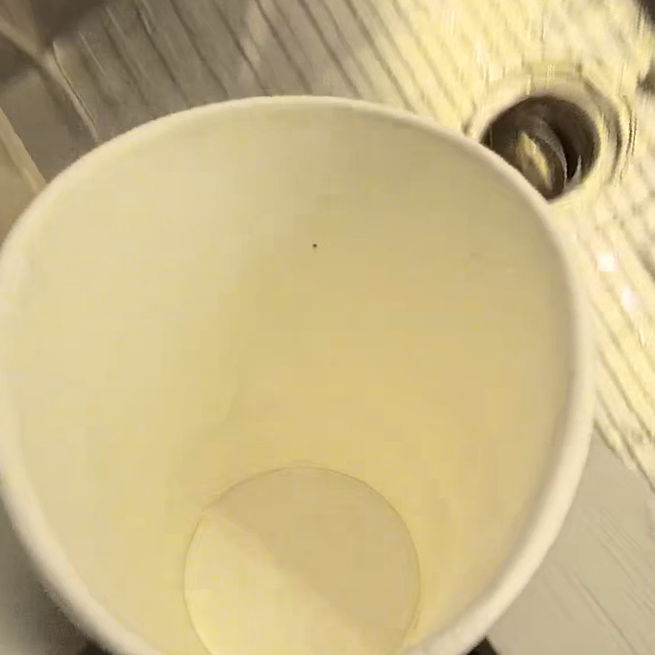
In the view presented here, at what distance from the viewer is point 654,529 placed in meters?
0.086

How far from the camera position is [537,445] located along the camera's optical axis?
9.3 cm

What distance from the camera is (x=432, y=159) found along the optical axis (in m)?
0.113

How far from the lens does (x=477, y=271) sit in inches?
4.48

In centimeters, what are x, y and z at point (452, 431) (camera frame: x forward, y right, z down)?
(13.3, 2.6, 2.3)

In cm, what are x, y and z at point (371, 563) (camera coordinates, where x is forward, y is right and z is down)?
(15.4, 1.1, 6.1)

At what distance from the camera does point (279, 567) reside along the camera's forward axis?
0.511 ft

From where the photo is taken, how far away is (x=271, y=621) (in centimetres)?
14.5

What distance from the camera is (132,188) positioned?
0.357 feet

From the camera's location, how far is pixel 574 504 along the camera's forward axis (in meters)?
0.091

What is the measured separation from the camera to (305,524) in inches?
6.45
